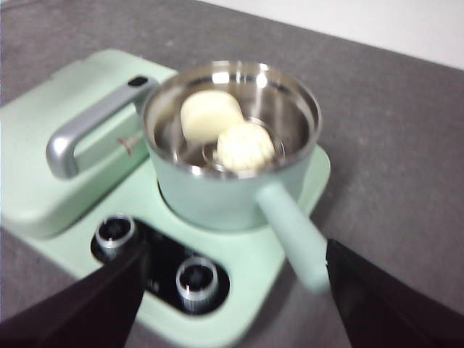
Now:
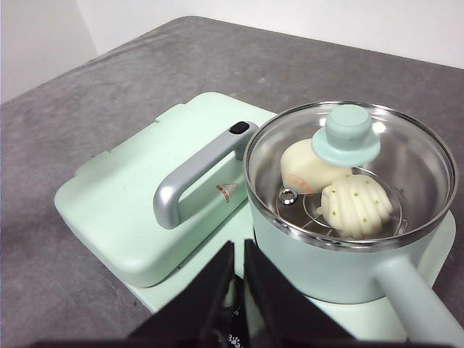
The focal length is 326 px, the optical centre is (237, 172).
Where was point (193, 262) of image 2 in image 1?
[95, 213]
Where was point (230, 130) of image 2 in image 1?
[127, 83]
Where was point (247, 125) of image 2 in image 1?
[145, 79]
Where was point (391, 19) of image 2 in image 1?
out of view
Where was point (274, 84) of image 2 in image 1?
[182, 48]
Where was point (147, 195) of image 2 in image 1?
[40, 149]
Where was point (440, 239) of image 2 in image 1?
[317, 177]
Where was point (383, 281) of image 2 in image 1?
[263, 205]
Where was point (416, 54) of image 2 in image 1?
[312, 25]
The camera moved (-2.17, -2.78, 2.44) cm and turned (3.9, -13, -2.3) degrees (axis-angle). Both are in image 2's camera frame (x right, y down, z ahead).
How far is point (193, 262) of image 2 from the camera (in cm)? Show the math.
Match in image 1: (95, 213)
Lens distortion: small
With the camera's turn undone = (95, 213) rotated by (-3.9, 13, 2.3) degrees = (174, 228)
Shift in y = 228 - 262 = -34 px
Pixels from centre = 228 - 172 = 56 px
Depth = (focal length * move down - pixels from centre * move ahead) / shift = (326 * (-2.78) - 56 * 2.44) / (-34) = (-906.28 - 136.64) / (-34) = -1042.92 / (-34) = 30.7 cm
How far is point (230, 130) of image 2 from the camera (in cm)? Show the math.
Match in image 1: (127, 83)
Lens distortion: small
With the camera's turn undone = (127, 83) rotated by (-3.9, 13, 2.3) degrees = (209, 107)
Shift in y = 107 - 130 = -23 px
Pixels from centre = 107 - 172 = -65 px
Depth = (focal length * move down - pixels from centre * move ahead) / shift = (326 * (-2.78) - (-65) * 2.44) / (-23) = (-906.28 - (-158.6)) / (-23) = -747.68 / (-23) = 32.5 cm
